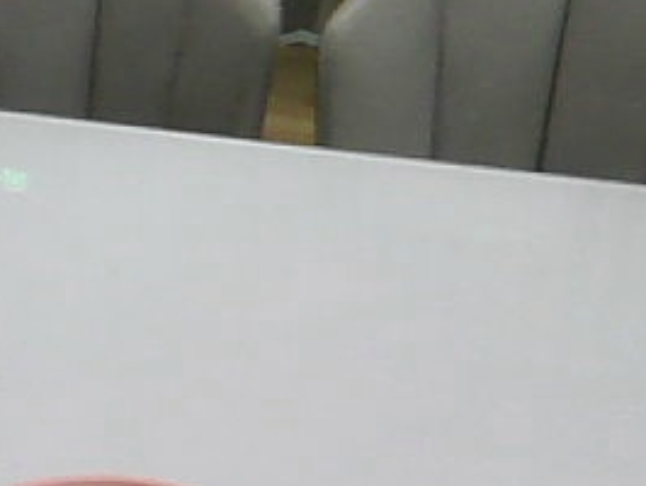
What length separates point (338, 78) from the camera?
120.4 cm

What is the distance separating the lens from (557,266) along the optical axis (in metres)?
0.734

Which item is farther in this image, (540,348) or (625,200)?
(625,200)

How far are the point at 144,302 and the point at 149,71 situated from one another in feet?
2.389

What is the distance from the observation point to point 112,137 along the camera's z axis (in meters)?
0.903

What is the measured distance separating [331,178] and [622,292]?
23.2 cm

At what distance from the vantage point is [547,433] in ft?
1.840

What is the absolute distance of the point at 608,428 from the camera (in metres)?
0.569

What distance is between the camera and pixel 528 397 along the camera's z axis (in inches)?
23.23

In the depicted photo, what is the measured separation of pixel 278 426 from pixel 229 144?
392mm

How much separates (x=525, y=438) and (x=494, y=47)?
2.503 feet

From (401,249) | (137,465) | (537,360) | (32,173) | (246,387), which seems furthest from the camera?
(32,173)

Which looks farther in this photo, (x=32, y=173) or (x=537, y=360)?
(x=32, y=173)

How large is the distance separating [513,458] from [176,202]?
0.337 m

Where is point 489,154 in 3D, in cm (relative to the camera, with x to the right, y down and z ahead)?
(17.5, -9.3, 128.0)

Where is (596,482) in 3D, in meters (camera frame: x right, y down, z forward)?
(0.118, 0.104, 0.526)

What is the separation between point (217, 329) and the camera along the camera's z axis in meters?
0.633

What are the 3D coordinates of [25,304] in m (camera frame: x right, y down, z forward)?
(-0.164, 0.034, 0.645)

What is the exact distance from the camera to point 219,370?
593 mm

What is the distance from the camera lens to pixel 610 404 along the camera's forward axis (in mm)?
588

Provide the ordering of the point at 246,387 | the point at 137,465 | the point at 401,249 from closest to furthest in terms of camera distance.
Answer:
1. the point at 137,465
2. the point at 246,387
3. the point at 401,249

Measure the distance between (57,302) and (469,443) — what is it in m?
0.245

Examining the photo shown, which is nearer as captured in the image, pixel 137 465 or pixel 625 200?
pixel 137 465
